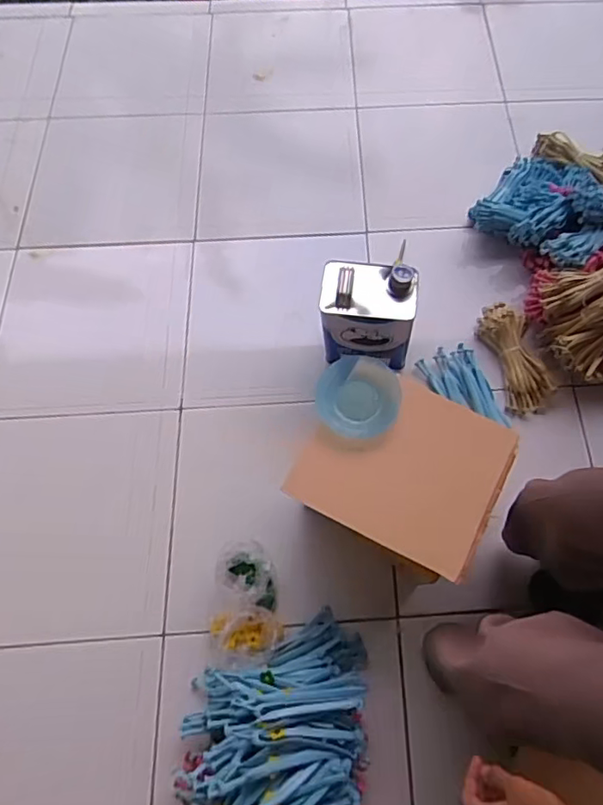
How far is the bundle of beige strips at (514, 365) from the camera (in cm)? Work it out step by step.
Edges: (491, 305), (538, 412)
True span ≈ 23.6 cm
Span in the image = √((538 - 491)² + (412 - 305)²) = 117 px
Focal length ≈ 560 px
Distance = focal length · true span / span in the image = 560 · 23.6 / 117 = 113.0 cm
